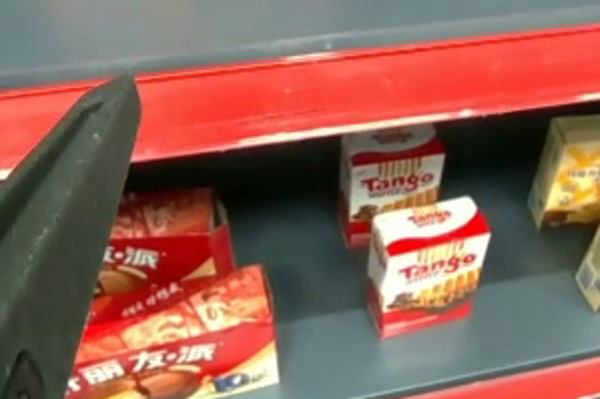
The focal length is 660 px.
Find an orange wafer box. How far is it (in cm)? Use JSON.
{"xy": [394, 159], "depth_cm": 65.1}
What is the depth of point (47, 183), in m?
0.094
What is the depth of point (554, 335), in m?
0.661
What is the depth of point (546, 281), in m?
0.702
